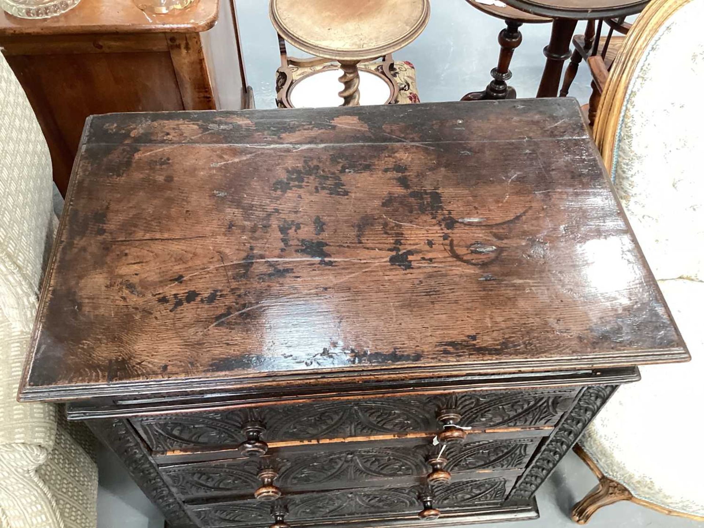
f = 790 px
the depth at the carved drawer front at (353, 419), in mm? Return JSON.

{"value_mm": 1234}

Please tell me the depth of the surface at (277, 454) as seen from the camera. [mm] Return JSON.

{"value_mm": 1304}

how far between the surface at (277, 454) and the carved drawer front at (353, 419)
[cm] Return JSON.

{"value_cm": 16.1}

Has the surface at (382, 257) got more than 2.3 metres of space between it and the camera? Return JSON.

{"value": false}

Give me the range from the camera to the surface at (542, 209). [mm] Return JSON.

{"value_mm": 1252}

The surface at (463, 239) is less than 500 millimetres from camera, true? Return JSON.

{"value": false}

